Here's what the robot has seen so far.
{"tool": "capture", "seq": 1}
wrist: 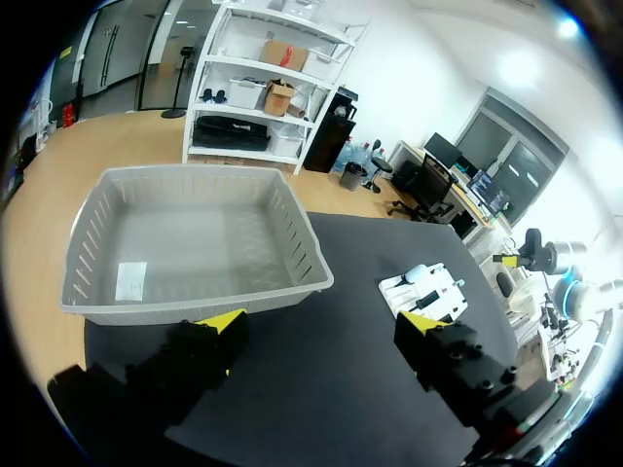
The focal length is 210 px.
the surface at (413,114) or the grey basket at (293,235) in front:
grey basket at (293,235)
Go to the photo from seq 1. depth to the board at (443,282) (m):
0.47
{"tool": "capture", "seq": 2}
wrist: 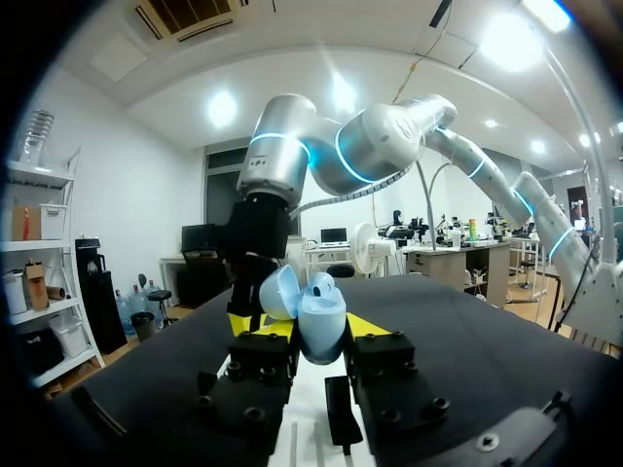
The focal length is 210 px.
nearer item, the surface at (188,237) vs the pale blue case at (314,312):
pale blue case at (314,312)
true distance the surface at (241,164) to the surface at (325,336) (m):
3.32
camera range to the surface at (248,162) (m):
0.26
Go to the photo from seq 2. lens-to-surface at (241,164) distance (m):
2.92
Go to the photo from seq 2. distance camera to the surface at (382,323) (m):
0.33
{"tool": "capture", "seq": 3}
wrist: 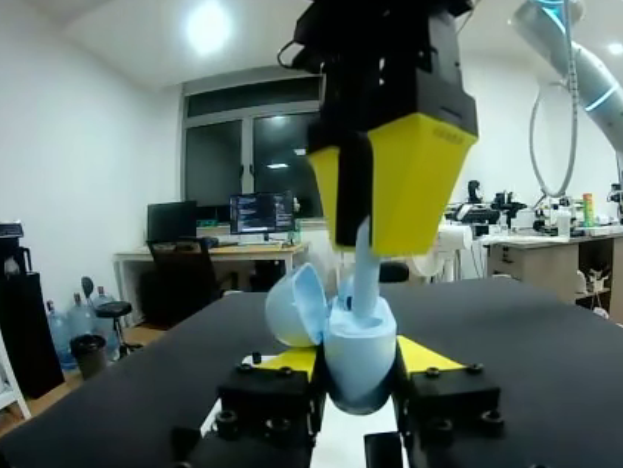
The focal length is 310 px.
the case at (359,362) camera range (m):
0.09
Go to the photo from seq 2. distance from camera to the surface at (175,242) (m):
2.31
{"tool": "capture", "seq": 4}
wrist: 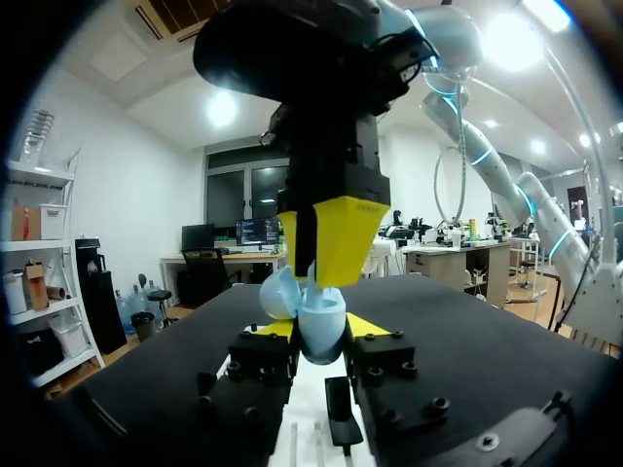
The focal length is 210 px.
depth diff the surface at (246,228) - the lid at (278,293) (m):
2.34
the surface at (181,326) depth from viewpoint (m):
0.31
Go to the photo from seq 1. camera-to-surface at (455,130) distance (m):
2.43
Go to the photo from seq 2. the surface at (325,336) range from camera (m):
0.10
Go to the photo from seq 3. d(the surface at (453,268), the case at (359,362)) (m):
1.28
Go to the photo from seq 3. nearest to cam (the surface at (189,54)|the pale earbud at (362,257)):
pale earbud at (362,257)
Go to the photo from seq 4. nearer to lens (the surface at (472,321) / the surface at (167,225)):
surface at (472,321)
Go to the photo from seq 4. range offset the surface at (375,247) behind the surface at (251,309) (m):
0.76
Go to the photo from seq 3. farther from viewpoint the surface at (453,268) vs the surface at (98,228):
surface at (98,228)
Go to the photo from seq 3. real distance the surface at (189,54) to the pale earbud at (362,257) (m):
2.97
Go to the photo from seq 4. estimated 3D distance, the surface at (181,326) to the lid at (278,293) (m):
0.37
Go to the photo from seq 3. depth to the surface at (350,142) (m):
0.10
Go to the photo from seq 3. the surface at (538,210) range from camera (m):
2.01
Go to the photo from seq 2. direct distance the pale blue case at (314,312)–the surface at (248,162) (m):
0.24
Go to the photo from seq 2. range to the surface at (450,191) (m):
2.63
